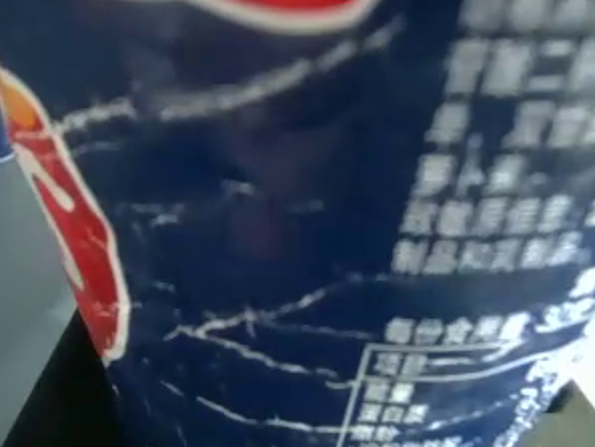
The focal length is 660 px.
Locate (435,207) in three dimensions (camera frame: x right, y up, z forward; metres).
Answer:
(0.008, 0.001, 0.042)

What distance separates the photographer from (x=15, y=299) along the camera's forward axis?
25.5cm

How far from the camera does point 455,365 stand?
53mm

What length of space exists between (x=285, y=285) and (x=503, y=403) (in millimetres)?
25

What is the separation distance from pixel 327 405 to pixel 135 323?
1.8 cm

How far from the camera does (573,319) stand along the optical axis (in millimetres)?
51

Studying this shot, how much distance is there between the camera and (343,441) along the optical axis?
0.059 meters

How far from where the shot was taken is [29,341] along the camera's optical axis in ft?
0.801

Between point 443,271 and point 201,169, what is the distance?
0.70 inches

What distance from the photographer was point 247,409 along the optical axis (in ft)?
0.186

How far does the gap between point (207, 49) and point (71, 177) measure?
1.6cm

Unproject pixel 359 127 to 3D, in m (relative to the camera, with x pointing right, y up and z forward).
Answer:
(0.003, 0.005, 0.038)

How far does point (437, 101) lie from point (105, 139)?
0.068 feet

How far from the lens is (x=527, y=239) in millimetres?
44

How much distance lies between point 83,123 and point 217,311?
0.017m

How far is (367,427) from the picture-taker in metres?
0.057

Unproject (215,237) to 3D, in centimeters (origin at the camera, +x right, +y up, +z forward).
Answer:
(-0.6, -0.1, 4.5)

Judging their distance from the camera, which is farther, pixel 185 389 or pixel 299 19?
pixel 185 389

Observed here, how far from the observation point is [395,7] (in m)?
0.034
